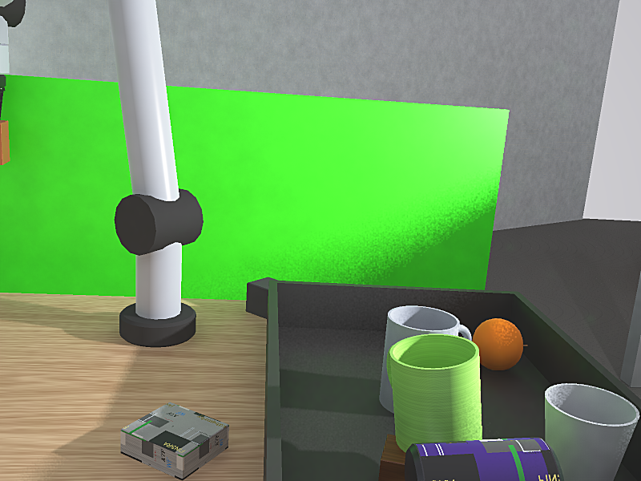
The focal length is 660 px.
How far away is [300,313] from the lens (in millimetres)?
1032

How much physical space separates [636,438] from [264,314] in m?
0.572

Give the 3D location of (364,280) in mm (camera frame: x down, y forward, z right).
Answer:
(80, 1340, 88)

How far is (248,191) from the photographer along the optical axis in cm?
127.0

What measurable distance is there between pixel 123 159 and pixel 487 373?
0.752 meters

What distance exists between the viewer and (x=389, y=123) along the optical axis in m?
1.267

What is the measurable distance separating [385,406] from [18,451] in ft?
1.332

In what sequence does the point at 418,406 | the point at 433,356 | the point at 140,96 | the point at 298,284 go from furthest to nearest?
the point at 298,284 → the point at 140,96 → the point at 433,356 → the point at 418,406

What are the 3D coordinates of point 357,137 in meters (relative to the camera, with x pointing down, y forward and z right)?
(-0.197, 1.267, 0.071)

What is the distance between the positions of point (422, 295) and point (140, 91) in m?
0.515

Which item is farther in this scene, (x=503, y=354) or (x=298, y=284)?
(x=298, y=284)

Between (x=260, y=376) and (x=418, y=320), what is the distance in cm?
22.0

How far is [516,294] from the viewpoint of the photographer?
1.045 metres

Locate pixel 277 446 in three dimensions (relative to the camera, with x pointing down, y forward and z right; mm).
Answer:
(177, 569, -37)

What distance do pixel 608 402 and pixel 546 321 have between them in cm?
25.3

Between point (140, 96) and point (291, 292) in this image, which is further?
point (291, 292)

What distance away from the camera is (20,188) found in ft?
4.009

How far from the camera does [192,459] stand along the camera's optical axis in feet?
2.113

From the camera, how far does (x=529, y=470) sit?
1.623 ft

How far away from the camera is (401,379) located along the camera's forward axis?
615 millimetres

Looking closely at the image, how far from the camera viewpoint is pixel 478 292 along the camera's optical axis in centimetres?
104.4

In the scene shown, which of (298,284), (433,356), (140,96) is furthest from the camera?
(298,284)

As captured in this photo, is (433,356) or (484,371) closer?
(433,356)
